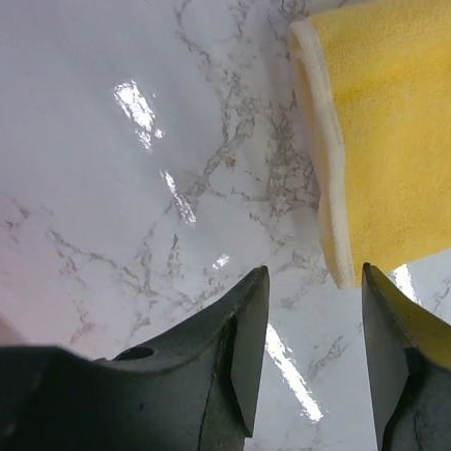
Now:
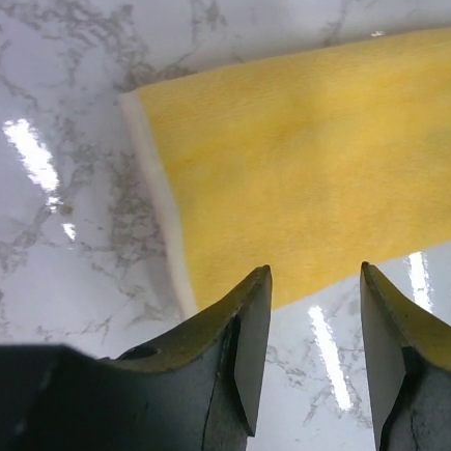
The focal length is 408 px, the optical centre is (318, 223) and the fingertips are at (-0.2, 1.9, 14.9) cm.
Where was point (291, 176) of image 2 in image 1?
out of view
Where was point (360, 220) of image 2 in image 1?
out of view
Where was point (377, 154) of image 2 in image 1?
out of view
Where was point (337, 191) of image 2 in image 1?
out of view
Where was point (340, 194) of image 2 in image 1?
out of view
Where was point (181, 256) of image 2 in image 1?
[342, 196]
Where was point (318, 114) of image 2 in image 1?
out of view
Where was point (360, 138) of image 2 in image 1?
out of view
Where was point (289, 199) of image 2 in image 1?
[446, 142]
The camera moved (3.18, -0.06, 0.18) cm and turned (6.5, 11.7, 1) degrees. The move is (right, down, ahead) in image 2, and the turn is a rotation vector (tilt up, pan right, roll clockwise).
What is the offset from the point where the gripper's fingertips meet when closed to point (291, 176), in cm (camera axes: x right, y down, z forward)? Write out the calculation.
Match in image 1: out of view, so can't triangulate
Depth ~ 19.9 cm
Right of the camera = (x - centre x) * depth / focal length = (291 - 318) * 19.9 / 408 = -1.3 cm
Down from the camera = (y - centre y) * depth / focal length = (176 - 223) * 19.9 / 408 = -2.3 cm
Offset = (right, down, depth) - fingertips = (-1.3, -2.3, 19.9) - (-0.2, 1.9, 14.9) = (-1.1, -4.2, 5.0) cm
Would closing now pinch that exact spot? no
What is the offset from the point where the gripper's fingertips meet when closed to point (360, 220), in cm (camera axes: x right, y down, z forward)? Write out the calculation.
Match in image 1: out of view, so can't triangulate
Depth ~ 22.7 cm
Right of the camera = (x - centre x) * depth / focal length = (360 - 318) * 22.7 / 408 = 2.3 cm
Down from the camera = (y - centre y) * depth / focal length = (220 - 223) * 22.7 / 408 = -0.2 cm
Offset = (right, down, depth) - fingertips = (2.3, -0.2, 22.7) - (-0.2, 1.9, 14.9) = (2.5, -2.1, 7.8) cm
Would closing now pinch that exact spot? no
